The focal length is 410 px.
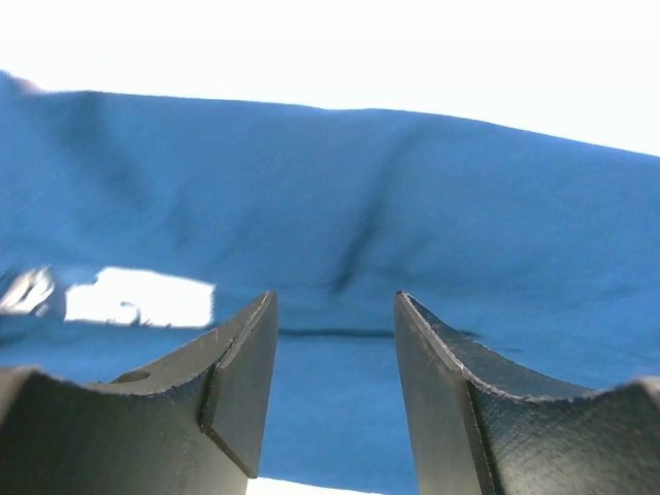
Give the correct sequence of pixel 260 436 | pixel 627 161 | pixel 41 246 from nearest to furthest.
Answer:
pixel 260 436 < pixel 627 161 < pixel 41 246

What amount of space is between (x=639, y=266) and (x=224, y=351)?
0.216m

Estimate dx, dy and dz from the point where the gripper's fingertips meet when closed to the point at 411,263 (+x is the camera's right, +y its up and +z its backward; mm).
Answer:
(40, 13, -63)

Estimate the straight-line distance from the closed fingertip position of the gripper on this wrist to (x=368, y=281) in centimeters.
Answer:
6.6

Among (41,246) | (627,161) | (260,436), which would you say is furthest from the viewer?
(41,246)

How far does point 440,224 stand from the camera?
0.207m

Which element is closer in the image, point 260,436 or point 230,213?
point 260,436

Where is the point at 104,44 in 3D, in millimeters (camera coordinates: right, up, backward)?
(-112, 100, -192)

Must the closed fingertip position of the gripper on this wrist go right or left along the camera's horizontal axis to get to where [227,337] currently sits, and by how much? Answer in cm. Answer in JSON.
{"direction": "left", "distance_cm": 2.6}

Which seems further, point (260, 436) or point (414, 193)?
point (414, 193)

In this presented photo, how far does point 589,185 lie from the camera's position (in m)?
0.197

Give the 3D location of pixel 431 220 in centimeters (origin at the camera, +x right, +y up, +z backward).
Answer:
(4.7, 1.7, -20.6)

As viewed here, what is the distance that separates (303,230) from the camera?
210mm

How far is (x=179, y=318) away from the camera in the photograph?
228 millimetres

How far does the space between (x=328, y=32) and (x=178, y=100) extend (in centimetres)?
7.9

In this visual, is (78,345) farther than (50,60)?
Yes

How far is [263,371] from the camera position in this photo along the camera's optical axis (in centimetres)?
12.0

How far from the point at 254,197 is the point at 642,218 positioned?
19.6 cm

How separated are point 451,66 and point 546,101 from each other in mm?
48

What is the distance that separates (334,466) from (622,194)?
224 millimetres

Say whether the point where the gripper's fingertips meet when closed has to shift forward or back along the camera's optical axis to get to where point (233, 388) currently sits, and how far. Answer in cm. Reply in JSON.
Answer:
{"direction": "back", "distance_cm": 6.2}

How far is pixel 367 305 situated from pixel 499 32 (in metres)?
0.144

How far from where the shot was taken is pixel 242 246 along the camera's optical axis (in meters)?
0.213

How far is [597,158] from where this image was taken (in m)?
0.193

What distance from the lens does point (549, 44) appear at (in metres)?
0.181

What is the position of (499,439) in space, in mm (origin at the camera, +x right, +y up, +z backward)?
(22, -26, -55)

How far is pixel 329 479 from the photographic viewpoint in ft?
0.842
